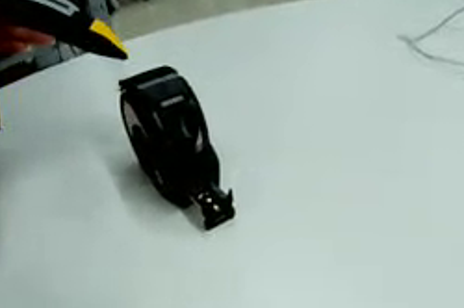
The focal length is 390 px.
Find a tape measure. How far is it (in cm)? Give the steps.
Pixel: (166, 128)
Opposite edges: (145, 73), (205, 227)
Size in pixels = √((205 − 145)² + (227 − 73)²) = 165 px
Actual size ≈ 11.6 cm
Distance = focal length × actual size / size in pixels = 390 × 11.6 / 165 = 27.4 cm
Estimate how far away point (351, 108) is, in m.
0.37
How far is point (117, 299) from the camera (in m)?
0.22
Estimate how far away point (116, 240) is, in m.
0.26
